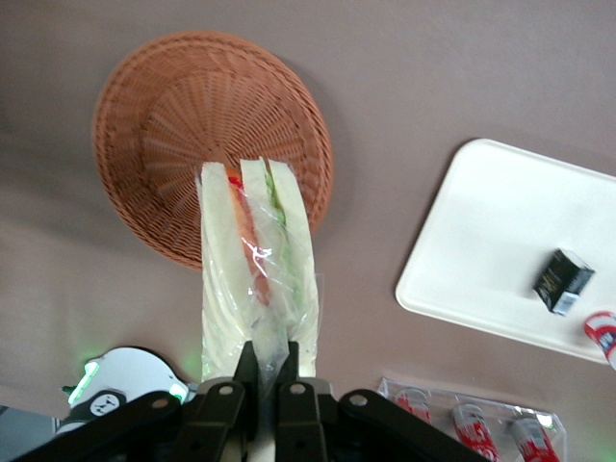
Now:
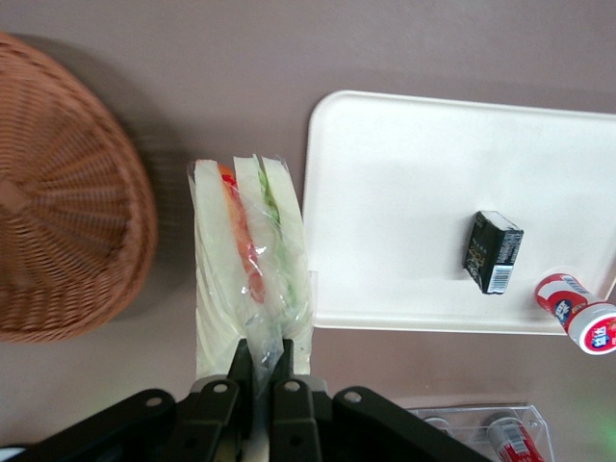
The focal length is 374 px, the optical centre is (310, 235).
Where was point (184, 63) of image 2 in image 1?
[376, 94]
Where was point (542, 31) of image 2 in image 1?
out of view
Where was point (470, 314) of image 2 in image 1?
[526, 327]
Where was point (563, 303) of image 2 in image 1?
[608, 334]
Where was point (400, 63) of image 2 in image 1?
[533, 127]
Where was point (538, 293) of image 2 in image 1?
[587, 323]
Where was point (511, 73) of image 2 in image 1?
out of view
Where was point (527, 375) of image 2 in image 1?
[558, 389]
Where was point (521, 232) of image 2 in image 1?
[592, 271]
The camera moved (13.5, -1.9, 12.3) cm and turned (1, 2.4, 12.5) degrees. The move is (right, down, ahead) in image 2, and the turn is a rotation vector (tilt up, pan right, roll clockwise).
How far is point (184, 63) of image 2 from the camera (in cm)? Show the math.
In image 1: (376, 94)
Lens distortion: small
Corrected for the turn = (376, 94) rotated by (-1, -2.4, -12.5) degrees = (329, 93)
Parallax in x = 329 - 184 = 145 px
Pixels from centre = 329 - 310 = 19 px
Depth = (focal length * move right - pixels from centre * move ahead) / parallax = (374 * 13.5 - 19 * 12.3) / 145 = (5049 - 233.7) / 145 = 4815.3 / 145 = 33.2 cm
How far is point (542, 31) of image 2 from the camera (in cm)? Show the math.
In image 1: out of view, so can't triangulate
Estimated depth ≈ 33.6 cm
